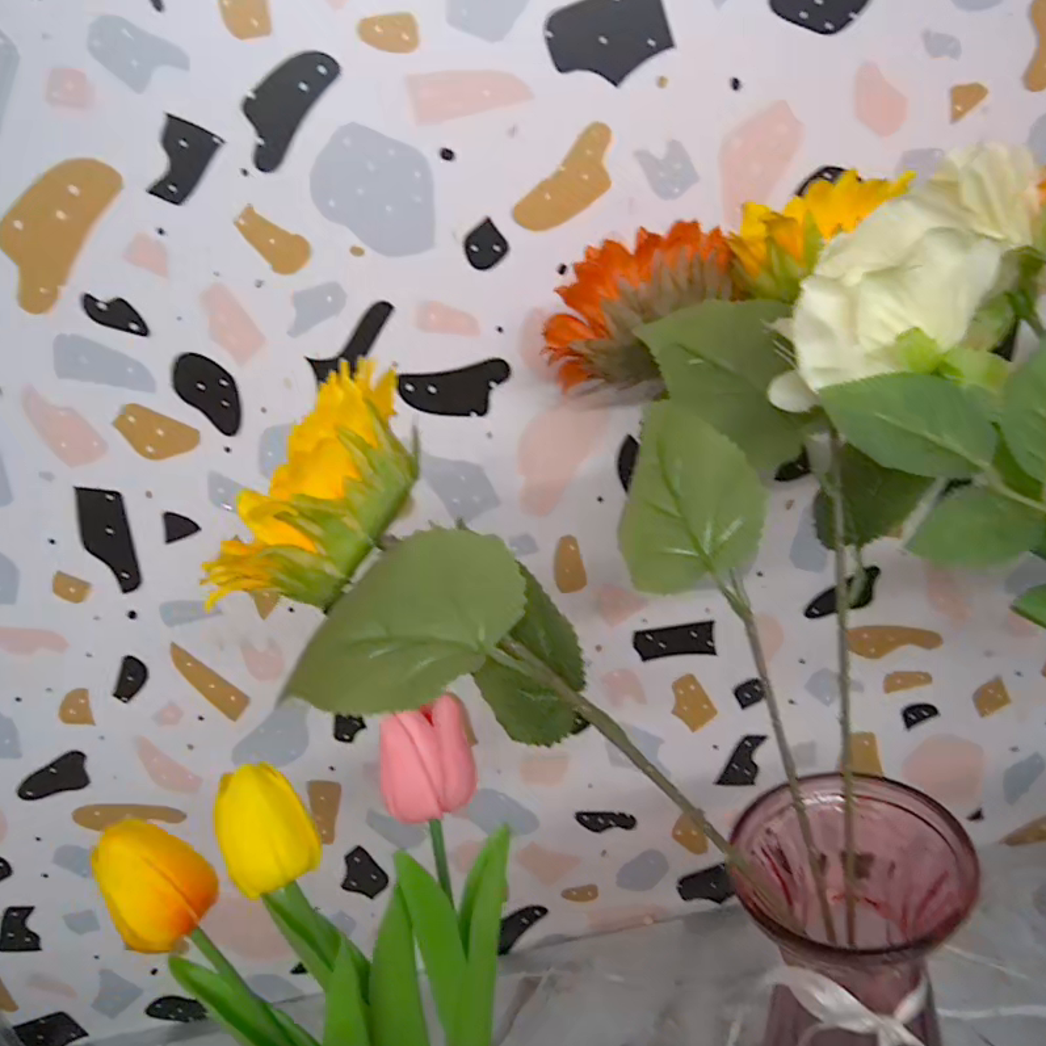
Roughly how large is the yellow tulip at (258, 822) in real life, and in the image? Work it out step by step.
True size ~ 4.1 cm
Opposite edges: (233, 772), (290, 885)
Size in pixels = sqrt((290 - 233)**2 + (885 - 772)**2) = 127 px
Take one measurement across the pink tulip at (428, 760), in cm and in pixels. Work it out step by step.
True size ~ 3.3 cm
Opposite edges: (379, 775), (472, 747)
Size in pixels = sqrt((472 - 379)**2 + (775 - 747)**2) = 97 px
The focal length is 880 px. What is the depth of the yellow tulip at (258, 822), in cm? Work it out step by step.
Depth = focal length * true size / size in pixels = 880 * 4.1 / 127 = 28.4 cm
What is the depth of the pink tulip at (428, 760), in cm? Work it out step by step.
Depth = focal length * true size / size in pixels = 880 * 3.3 / 97 = 29.9 cm
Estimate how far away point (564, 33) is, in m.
0.40
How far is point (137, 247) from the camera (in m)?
0.40
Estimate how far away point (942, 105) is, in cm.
43.2
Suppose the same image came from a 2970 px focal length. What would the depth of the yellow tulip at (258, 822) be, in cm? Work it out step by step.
Depth = focal length * true size / size in pixels = 2970 * 4.1 / 127 = 95.9 cm
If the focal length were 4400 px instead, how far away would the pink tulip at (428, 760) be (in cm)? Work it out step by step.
Depth = focal length * true size / size in pixels = 4400 * 3.3 / 97 = 149.7 cm
